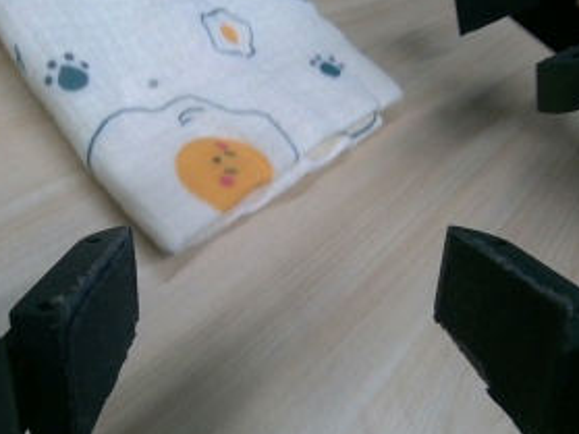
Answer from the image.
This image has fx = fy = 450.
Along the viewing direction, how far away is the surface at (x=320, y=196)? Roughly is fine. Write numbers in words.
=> One hundred ninety-two millimetres.
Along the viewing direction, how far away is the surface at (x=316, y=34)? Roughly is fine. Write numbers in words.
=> Two hundred twenty-nine millimetres.
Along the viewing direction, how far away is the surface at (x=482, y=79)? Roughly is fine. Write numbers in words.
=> Three hundred one millimetres.
